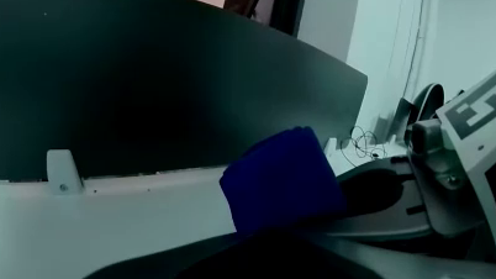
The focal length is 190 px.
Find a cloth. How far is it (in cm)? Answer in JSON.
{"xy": [278, 180], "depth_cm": 13.1}
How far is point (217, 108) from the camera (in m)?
0.268
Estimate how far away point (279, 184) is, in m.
0.131
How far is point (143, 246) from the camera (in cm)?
15.2
